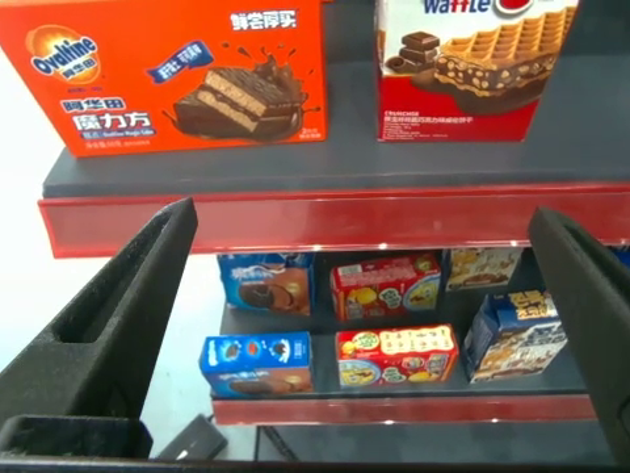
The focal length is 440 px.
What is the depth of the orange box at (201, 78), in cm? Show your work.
Actual size ~ 16.0 cm
Edges: (24, 78), (324, 78)
Apparent size = 324 - 24 = 300 px
Depth = focal length * actual size / apparent size = 440 * 16.0 / 300 = 23.5 cm
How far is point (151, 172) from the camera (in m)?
0.262
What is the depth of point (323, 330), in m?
0.585
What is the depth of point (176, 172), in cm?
26.1
